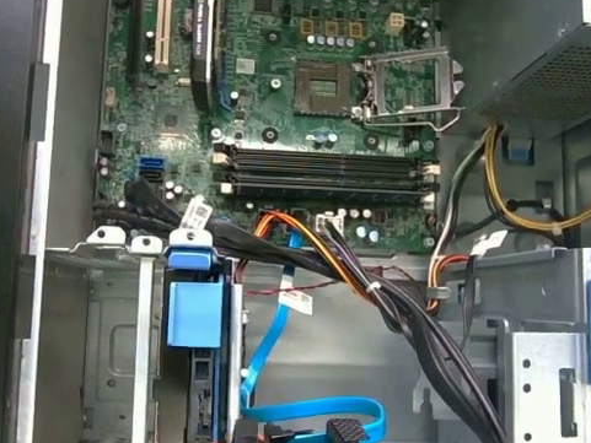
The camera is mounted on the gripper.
* **farther from lens, pixel 584,309 or pixel 264,30:** pixel 264,30
* **viewer distance to pixel 236,192:** 33cm
* **straight-line distance pixel 360,76 to pixel 236,192:** 13cm
